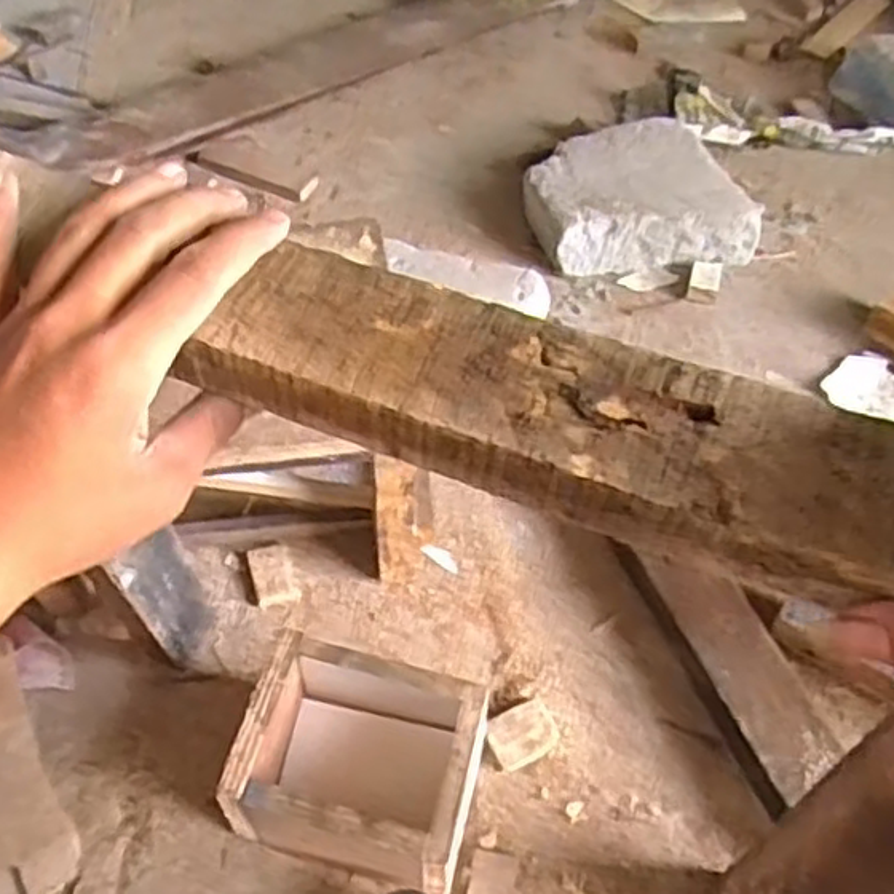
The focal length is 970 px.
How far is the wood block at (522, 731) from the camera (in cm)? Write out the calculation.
Opposite edges: (489, 751), (555, 719)
Real size ≈ 5.7 cm
Size in the image = sqrt((555 - 489)^2 + (751 - 719)^2) = 73 px
Distance from the camera = focal length * real size / size in the image = 970 * 5.7 / 73 = 75.7 cm
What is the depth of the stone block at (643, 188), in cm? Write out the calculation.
Opposite edges: (528, 224), (760, 204)
Real size ≈ 25.4 cm
Size in the image = sqrt((760 - 528)^2 + (224 - 204)^2) = 233 px
Distance from the camera = focal length * real size / size in the image = 970 * 25.4 / 233 = 105.7 cm
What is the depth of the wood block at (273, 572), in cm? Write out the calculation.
Opposite edges: (265, 546), (280, 605)
Real size ≈ 5.3 cm
Size in the image = sqrt((280 - 265)^2 + (605 - 546)^2) = 61 px
Distance from the camera = focal length * real size / size in the image = 970 * 5.3 / 61 = 84.3 cm
